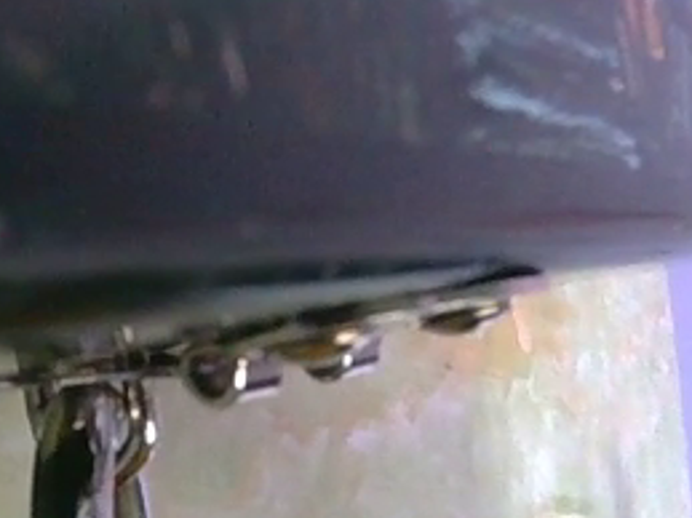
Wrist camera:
Operator: In this picture, how far from the camera is the surface at (271, 399)?
A. 1.00 m
B. 0.09 m
C. 0.45 m
D. 0.21 m
Robot: D
Operator: I want to know how far the surface at (271, 399) is from the surface at (466, 473).
A. 0.10 m
B. 0.06 m
Robot: A
Operator: Looking from the camera, how much further away is the surface at (466, 473) than the surface at (188, 404)?
A. 0.07 m
B. 0.20 m
C. 0.11 m
D. 0.04 m
Robot: C
Operator: Answer this for the image: the surface at (554, 417) closer to the camera than the surface at (244, 428)?
A. Yes
B. No
Robot: B
Operator: What is the distance between the camera and the surface at (487, 460)?
A. 0.65 m
B. 0.31 m
Robot: B
Operator: Please report the distance between the lens and the surface at (180, 489).
A. 0.66 m
B. 0.42 m
C. 0.27 m
D. 0.17 m
Robot: D
Operator: How far does the surface at (487, 460) sit from the surface at (180, 489)?
A. 0.15 m
B. 0.25 m
Robot: A
Operator: So how far is the surface at (554, 417) from the surface at (244, 428)?
A. 0.07 m
B. 0.12 m
C. 0.36 m
D. 0.20 m
Robot: D
